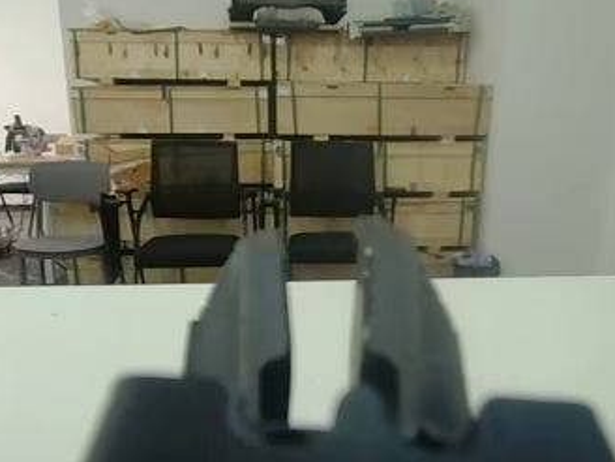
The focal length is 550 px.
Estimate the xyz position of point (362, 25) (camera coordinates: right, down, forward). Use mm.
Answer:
(280, -1029, 2903)

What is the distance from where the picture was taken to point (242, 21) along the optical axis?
9.580ft

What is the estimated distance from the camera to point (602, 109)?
2456mm

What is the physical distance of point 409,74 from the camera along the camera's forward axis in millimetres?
2932

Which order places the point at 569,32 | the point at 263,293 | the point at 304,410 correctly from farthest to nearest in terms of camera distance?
the point at 569,32 → the point at 304,410 → the point at 263,293

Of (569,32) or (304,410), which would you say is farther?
(569,32)

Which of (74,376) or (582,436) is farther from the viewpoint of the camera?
(74,376)

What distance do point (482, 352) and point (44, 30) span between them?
197.80 inches

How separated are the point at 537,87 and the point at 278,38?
131.0cm

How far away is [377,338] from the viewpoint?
0.078 meters

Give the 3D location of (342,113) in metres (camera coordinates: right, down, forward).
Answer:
(0.182, -0.607, 2.960)

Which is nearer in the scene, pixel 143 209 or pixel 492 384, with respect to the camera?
pixel 492 384

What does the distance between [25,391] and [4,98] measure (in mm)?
5013

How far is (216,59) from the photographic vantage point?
9.906 feet

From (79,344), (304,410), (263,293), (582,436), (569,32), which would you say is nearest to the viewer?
(582,436)

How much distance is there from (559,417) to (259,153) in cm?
298.3

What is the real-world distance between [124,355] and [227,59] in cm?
275.6

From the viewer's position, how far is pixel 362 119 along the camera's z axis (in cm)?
295.3

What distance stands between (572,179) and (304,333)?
2383 mm

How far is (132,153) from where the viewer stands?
3062 millimetres

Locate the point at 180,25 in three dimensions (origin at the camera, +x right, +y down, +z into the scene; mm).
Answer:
(-667, -1077, 3060)

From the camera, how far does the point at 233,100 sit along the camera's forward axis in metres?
3.048

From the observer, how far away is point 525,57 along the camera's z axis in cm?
249.4
